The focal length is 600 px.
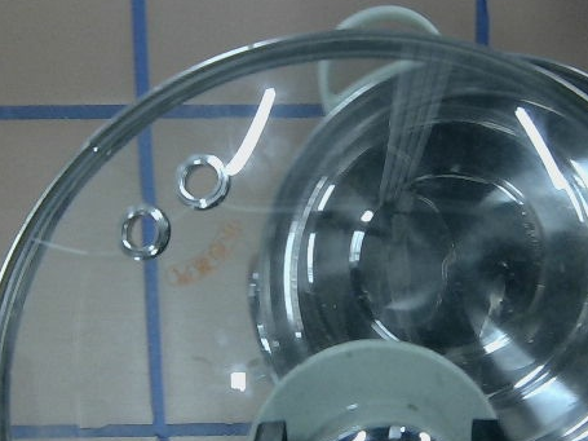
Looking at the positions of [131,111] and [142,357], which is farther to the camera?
[142,357]

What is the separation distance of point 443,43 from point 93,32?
1.007 ft

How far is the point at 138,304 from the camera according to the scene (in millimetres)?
452

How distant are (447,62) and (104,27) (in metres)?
0.30

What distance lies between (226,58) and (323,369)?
108 millimetres

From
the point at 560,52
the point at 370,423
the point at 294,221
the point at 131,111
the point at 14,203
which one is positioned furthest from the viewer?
the point at 14,203

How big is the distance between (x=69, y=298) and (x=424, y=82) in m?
0.32

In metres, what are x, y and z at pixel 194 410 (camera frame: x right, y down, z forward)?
(-0.076, 0.145, 0.457)

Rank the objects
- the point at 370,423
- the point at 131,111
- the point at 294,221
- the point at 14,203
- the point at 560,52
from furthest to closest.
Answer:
the point at 14,203 → the point at 560,52 → the point at 294,221 → the point at 131,111 → the point at 370,423

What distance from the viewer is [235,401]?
45.2 cm

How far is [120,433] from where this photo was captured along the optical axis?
45.7 centimetres

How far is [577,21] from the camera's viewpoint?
0.42m

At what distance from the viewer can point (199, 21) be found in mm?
437

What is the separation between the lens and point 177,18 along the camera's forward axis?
1.435 ft

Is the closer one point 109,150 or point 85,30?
point 109,150

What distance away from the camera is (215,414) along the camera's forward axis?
1.494 ft

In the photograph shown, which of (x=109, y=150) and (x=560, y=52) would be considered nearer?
(x=109, y=150)

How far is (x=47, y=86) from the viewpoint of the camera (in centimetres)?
44.6

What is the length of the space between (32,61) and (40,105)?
32mm

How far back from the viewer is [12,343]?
0.682ft

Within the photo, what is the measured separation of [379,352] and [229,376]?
0.30 metres

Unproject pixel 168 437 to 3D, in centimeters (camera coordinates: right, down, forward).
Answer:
(-9.5, 16.6, 45.9)

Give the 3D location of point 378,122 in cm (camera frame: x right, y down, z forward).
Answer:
(3.6, -4.2, 25.5)
